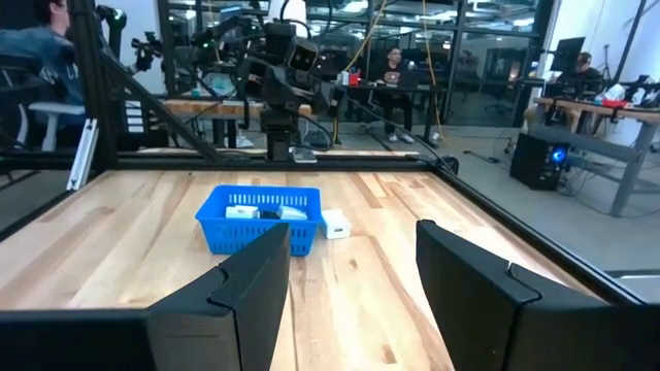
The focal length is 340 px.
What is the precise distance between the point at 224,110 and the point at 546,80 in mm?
3561

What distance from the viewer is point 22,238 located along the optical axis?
436mm

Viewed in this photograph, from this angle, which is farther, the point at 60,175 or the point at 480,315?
the point at 60,175

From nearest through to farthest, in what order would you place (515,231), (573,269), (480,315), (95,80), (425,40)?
(480,315), (573,269), (515,231), (95,80), (425,40)

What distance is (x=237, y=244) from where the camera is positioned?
0.417 metres

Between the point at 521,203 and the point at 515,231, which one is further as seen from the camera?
the point at 521,203

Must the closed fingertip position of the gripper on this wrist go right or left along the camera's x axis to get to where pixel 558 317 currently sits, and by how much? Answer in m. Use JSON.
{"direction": "right", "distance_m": 0.024}

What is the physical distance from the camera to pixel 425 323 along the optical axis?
342mm

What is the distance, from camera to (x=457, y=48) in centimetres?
463.4

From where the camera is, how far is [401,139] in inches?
169.32

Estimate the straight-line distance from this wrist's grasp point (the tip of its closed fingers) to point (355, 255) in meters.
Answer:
0.353

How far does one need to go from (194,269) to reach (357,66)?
4313 millimetres

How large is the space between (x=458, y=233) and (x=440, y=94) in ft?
14.337

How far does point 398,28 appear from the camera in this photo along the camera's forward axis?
14.816 ft

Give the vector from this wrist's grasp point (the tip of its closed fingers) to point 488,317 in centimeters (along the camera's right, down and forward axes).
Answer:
(2.2, 0.9, -4.2)

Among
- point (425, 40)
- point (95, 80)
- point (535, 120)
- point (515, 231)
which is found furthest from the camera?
point (425, 40)

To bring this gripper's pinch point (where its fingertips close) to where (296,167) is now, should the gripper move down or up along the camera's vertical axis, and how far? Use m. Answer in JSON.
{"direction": "up", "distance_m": 0.052}

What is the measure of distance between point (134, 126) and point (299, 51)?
1.423 m

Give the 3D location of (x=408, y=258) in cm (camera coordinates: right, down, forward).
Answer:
(10.8, 10.2, 45.2)

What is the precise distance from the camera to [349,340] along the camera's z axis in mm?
316

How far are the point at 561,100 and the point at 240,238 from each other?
3825mm

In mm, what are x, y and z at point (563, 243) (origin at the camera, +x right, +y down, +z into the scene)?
(1542, 402, 2180)

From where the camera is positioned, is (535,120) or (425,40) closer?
(535,120)

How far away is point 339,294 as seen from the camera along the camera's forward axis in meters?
0.376

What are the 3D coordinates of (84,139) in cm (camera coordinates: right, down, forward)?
(-46.8, -8.2, 63.6)

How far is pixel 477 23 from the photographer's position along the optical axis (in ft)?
14.999

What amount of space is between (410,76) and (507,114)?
5.815 ft
